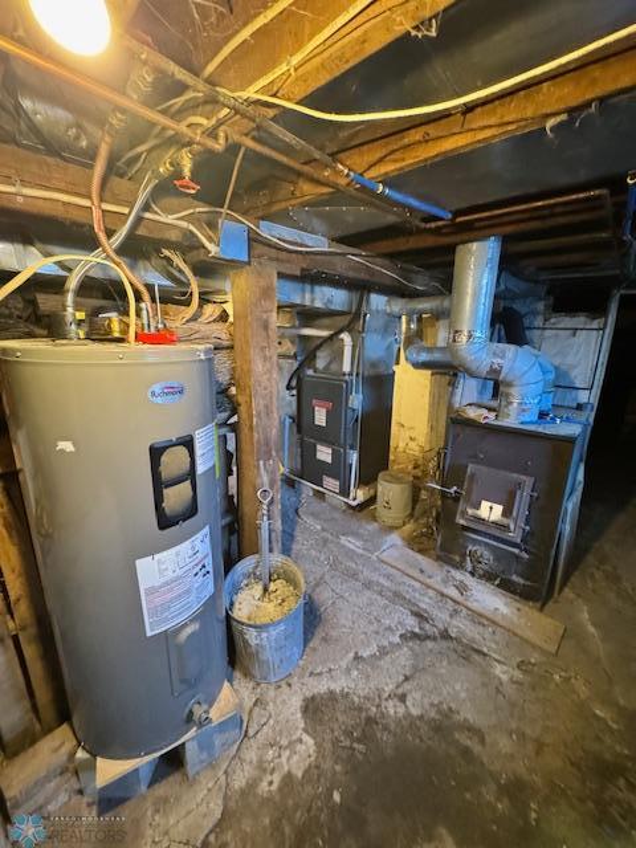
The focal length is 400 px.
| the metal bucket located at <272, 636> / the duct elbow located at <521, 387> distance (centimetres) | 134.5 |
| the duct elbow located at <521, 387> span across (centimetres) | 17.7 |
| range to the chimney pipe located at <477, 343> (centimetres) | 163.4 |
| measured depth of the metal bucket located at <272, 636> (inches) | 51.0 |
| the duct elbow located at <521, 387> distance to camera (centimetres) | 167.2 |
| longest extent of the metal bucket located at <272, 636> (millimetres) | 429 |
